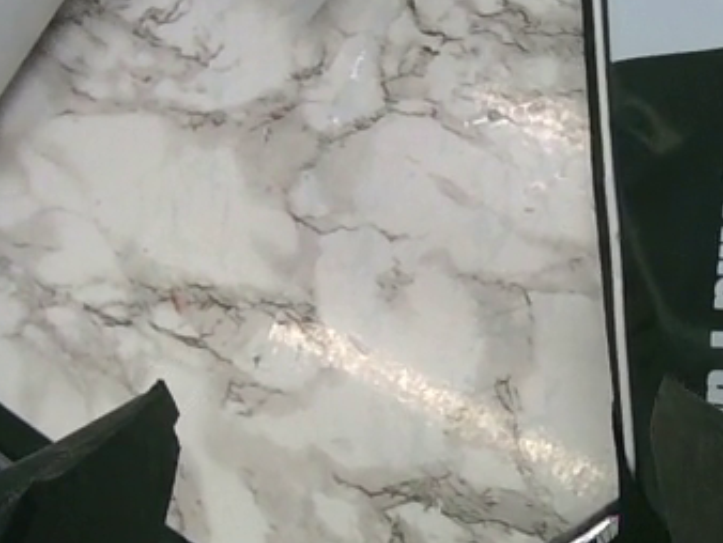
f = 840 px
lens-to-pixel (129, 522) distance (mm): 128
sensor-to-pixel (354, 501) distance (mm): 329
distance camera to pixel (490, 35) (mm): 309
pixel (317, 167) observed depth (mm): 343
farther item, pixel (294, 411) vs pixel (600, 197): pixel (294, 411)
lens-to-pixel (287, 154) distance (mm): 351
